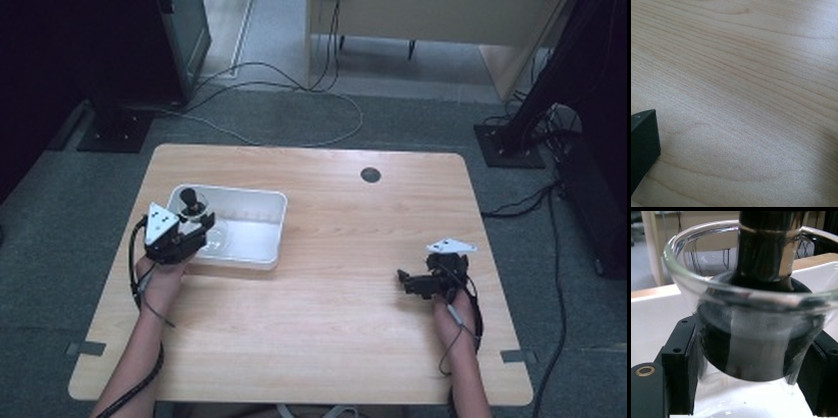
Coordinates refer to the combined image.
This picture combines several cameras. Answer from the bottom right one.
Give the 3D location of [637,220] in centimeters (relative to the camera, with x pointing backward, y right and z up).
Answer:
(-293.2, -130.1, 125.8)

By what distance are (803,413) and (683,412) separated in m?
0.133

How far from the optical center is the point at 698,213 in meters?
1.448

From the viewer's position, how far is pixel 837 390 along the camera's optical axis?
7.6 cm

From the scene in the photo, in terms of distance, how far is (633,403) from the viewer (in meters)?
0.054

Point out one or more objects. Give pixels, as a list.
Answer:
- metal band (767, 254)
- clear glass cup (769, 305)

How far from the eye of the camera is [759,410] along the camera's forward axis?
177 millimetres

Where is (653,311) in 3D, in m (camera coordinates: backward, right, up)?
(-0.154, -0.057, 0.002)

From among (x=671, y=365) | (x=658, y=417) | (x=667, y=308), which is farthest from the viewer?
(x=667, y=308)

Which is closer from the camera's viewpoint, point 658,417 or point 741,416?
point 658,417

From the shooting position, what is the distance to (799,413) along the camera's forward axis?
7.01 inches

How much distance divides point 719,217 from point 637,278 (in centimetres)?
91.2

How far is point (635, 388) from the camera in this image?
0.195ft

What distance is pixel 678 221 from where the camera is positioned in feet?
4.611

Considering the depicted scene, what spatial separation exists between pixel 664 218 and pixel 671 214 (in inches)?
2.01

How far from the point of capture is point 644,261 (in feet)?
7.474

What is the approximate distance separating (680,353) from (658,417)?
2.3cm

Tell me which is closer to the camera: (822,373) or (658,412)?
(658,412)
